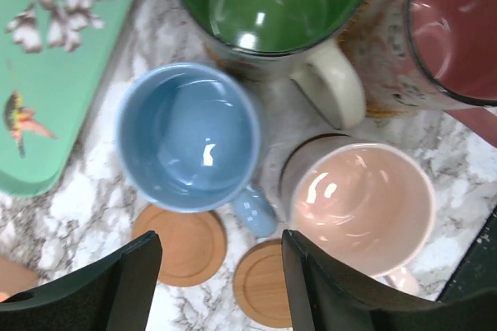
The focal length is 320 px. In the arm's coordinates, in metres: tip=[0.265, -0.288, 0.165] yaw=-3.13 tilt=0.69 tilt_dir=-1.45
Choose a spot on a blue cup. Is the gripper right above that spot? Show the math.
Blue cup: pixel (189, 128)
Where the gripper would land: (233, 206)
Gap right in the image ≈ -0.042 m
Gap up in the image ≈ 0.052 m
Image right, in the arm's axes = (cos(yaw), sin(yaw)) = (cos(-3.13), sin(-3.13)) = (-1.000, -0.012)
Image up, in the arm's axes = (-sin(yaw), cos(yaw)) = (0.012, -1.000)
Move = gap right × image right + gap up × image up = -0.042 × (-1.000, -0.012) + 0.052 × (0.012, -1.000) = (0.043, -0.051) m
Target = tip + move = (0.265, -0.288) + (0.043, -0.051) = (0.308, -0.339) m
Distance to move = √(0.043² + (-0.051)²) = 0.067 m
Lined up (within 0.02 m)? 0.067 ≥ 0.02, so no
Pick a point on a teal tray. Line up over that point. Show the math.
Teal tray: pixel (32, 86)
Where the gripper would land: (233, 206)
Gap right in the image ≈ -0.185 m
Gap up in the image ≈ 0.091 m
Image right, in the arm's axes = (cos(yaw), sin(yaw)) = (cos(-3.13), sin(-3.13)) = (-1.000, -0.012)
Image up, in the arm's axes = (-sin(yaw), cos(yaw)) = (0.012, -1.000)
Move = gap right × image right + gap up × image up = -0.185 × (-1.000, -0.012) + 0.091 × (0.012, -1.000) = (0.186, -0.089) m
Target = tip + move = (0.265, -0.288) + (0.186, -0.089) = (0.451, -0.377) m
Distance to move = √(0.186² + (-0.089)²) = 0.206 m
Lined up before the move (within 0.02 m)? 0.206 ≥ 0.02, so no
